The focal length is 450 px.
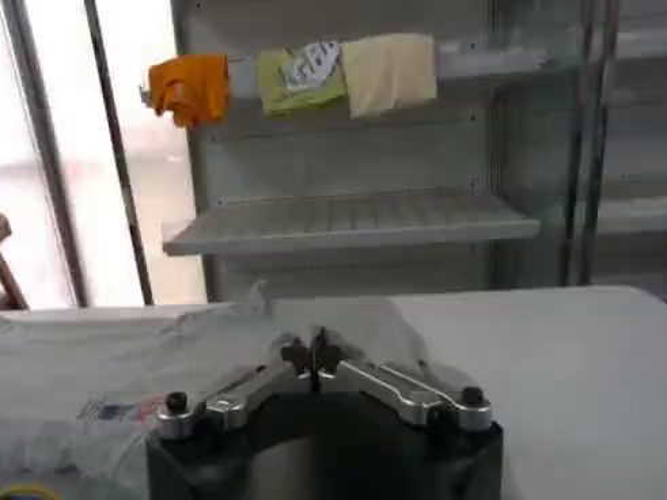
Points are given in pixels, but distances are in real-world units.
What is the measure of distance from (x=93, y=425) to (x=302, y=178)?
1.142 metres

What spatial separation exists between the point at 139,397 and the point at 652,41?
113.2 cm

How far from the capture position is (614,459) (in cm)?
30.0

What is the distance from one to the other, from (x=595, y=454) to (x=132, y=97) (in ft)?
5.624

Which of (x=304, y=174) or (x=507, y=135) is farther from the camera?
(x=304, y=174)

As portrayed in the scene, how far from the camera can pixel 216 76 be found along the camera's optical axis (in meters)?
0.998

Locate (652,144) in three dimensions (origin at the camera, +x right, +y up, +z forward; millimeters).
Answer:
(911, 301, 1359)

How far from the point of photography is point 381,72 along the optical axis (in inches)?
38.60

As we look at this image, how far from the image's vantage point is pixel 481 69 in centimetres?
99.0

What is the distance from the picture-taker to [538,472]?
0.293m

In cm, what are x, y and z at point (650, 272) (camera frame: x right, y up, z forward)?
(96.0, -6.9, 143.6)

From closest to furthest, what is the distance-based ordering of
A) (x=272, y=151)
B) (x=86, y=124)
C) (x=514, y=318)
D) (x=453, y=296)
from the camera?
(x=514, y=318) → (x=453, y=296) → (x=272, y=151) → (x=86, y=124)

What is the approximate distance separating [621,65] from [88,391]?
1.487 m

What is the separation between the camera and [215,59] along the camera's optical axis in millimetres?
1002

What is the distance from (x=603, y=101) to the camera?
88.6 cm

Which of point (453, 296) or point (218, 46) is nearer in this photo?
point (453, 296)

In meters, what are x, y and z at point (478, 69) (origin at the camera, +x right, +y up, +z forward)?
(0.308, 0.383, 0.990)

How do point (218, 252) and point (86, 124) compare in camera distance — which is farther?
point (86, 124)

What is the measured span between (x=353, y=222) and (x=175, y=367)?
30.59 inches

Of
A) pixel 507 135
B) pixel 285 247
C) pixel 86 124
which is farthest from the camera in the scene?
pixel 86 124

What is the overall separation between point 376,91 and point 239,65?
13.03 inches

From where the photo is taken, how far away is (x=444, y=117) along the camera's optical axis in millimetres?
1360

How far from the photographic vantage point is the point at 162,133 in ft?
5.290
